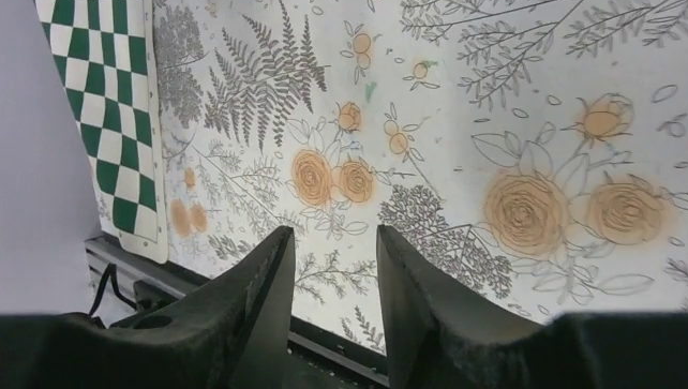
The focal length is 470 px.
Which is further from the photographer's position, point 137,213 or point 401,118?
point 137,213

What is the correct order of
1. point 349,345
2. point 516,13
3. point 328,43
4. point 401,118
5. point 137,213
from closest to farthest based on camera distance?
point 516,13, point 401,118, point 328,43, point 349,345, point 137,213

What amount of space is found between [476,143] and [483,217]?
3.7 cm

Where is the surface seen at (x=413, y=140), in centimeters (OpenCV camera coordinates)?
(3.7, -2.9, 25.2)

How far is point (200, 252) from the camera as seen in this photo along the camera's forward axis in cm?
45.6

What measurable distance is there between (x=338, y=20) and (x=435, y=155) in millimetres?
100

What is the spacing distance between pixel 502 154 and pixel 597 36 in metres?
0.063

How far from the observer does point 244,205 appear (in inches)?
15.02

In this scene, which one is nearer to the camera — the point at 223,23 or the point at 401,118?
the point at 401,118

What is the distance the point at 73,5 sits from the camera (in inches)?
21.51

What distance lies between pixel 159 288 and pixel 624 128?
0.501 m

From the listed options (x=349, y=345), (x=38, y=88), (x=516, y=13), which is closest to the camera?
(x=516, y=13)

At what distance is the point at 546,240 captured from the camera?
214 mm

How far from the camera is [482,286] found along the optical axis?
0.796 ft

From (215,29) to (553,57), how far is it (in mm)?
260

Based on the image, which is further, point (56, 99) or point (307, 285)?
point (56, 99)

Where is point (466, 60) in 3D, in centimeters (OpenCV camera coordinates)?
(5.9, -6.4, 22.0)

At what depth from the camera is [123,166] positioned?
52.9 cm

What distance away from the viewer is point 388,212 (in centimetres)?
27.6

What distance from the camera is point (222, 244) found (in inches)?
16.65

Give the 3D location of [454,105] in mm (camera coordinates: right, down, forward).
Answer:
(55, -44, 230)

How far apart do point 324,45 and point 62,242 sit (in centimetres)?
62.5

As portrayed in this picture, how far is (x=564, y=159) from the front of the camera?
20.0cm
